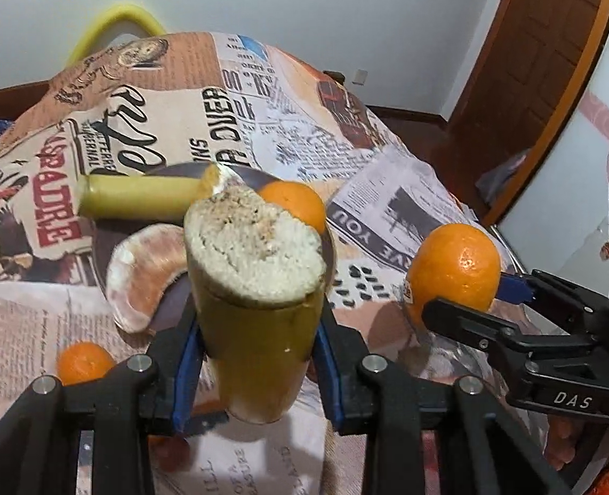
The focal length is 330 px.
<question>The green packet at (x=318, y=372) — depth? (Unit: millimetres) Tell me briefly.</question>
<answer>No green packet in view, so I can't say.</answer>
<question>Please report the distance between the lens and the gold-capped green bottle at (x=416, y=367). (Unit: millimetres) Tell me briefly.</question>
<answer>The camera can't see the gold-capped green bottle from here.</answer>
